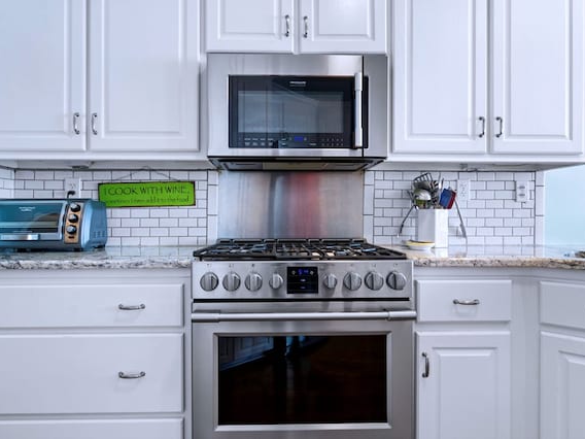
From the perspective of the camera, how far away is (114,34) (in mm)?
1681

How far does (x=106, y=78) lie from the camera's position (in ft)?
5.53

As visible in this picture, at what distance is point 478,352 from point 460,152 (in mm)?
886

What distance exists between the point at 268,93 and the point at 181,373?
118 cm

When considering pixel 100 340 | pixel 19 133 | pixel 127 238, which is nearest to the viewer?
pixel 100 340

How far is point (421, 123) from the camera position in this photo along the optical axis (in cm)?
177

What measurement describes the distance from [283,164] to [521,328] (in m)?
1.27

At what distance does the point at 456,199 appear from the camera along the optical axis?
2.14 meters

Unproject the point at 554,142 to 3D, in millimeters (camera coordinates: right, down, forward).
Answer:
(1220, -358, 1819)

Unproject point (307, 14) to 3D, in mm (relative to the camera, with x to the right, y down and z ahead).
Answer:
(67, -929, 1728)

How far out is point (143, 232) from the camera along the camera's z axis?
6.64 feet

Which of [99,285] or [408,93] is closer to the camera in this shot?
[99,285]

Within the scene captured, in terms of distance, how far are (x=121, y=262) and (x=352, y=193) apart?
48.6 inches

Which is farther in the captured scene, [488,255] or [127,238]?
[127,238]

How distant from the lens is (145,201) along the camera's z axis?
202 centimetres

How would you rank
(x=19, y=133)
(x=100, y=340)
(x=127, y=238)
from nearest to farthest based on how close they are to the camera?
(x=100, y=340) → (x=19, y=133) → (x=127, y=238)

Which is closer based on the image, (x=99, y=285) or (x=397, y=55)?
(x=99, y=285)

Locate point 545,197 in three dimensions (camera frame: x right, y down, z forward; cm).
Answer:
(141, -12, 218)

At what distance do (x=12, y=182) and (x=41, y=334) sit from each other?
103cm

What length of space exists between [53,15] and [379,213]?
1.84 metres

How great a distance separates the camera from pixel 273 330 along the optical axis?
1.40 m

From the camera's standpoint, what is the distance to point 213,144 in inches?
63.2

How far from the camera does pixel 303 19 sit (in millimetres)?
1728
